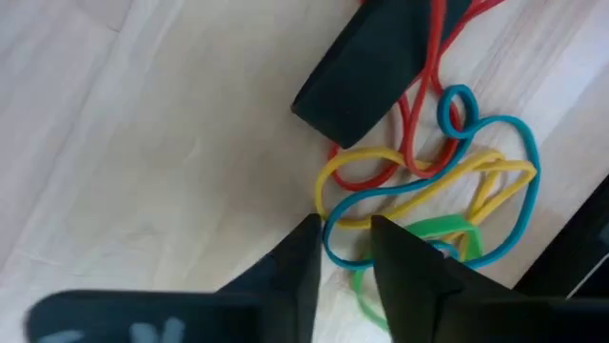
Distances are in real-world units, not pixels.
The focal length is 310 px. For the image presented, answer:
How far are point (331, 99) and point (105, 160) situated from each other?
5.9 centimetres

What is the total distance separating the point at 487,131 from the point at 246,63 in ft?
0.261

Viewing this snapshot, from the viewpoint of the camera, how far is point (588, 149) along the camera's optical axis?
0.114 meters

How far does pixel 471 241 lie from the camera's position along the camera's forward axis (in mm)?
116

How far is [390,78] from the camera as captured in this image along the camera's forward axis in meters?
0.074

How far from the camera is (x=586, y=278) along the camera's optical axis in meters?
0.127

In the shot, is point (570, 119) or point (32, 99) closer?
point (32, 99)

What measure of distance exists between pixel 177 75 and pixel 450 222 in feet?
0.320

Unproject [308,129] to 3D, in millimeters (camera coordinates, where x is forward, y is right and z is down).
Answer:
(86, 0, -13)

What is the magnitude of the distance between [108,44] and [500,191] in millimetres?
129

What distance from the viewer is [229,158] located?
3.31 inches

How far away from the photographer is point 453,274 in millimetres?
64

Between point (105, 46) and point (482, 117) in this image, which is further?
point (482, 117)

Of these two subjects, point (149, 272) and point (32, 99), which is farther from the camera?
point (149, 272)

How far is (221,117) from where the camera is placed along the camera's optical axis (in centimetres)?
8.0

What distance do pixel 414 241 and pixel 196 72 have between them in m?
0.070

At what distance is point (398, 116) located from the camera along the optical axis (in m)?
0.091

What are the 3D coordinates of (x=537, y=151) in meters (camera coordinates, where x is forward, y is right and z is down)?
(0.108, 0.082, -0.008)

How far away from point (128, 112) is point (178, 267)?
0.046 meters

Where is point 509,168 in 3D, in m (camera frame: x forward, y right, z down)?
(0.106, 0.070, -0.002)

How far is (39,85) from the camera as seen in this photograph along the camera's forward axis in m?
0.068
